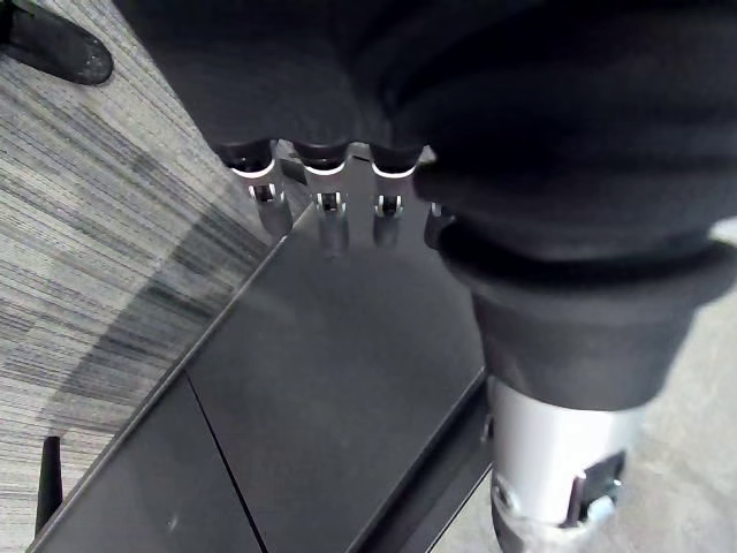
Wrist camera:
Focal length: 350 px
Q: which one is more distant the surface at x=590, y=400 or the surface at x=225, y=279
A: The surface at x=225, y=279.
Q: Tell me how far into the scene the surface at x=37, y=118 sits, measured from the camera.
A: 42.9 centimeters.
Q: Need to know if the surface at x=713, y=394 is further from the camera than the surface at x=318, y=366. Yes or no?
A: No.
